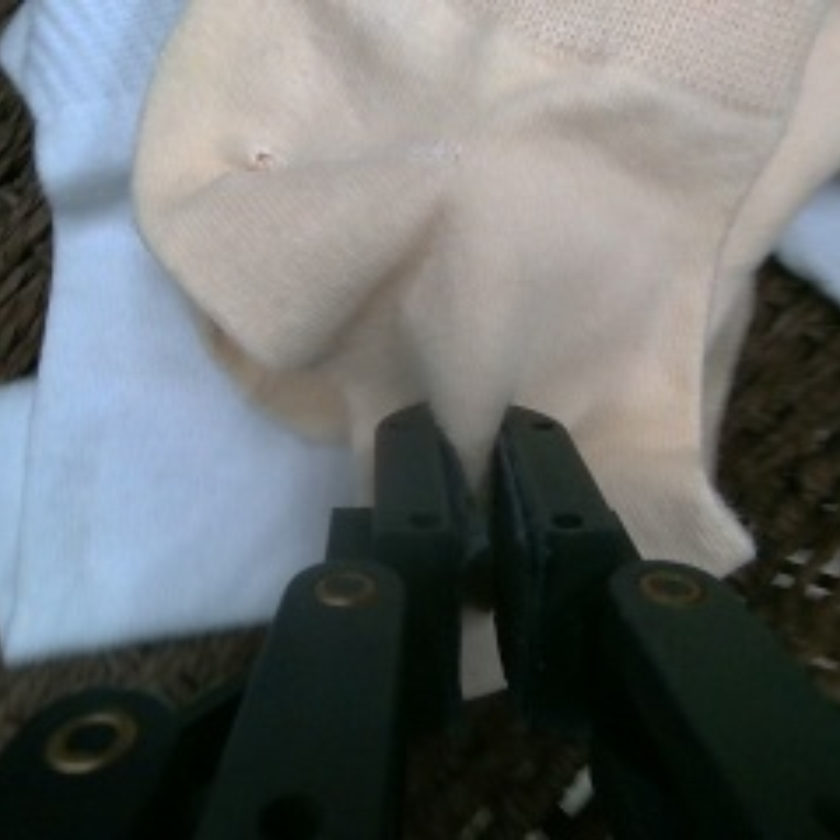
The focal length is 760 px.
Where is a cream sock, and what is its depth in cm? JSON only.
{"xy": [446, 176], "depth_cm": 9.1}
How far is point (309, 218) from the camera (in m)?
0.090
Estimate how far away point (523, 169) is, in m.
0.091
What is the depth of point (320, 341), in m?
0.096
